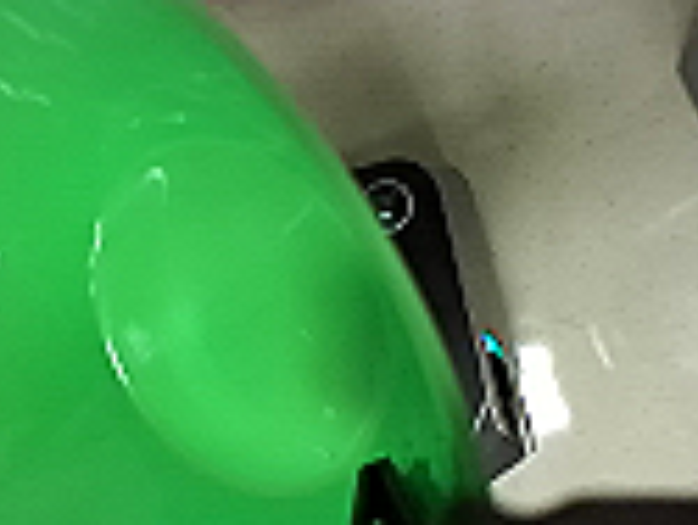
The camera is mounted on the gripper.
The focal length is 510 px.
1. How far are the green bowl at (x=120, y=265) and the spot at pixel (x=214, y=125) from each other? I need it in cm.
6.5cm
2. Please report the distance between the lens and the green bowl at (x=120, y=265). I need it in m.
0.184m
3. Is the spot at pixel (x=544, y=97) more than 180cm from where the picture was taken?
no
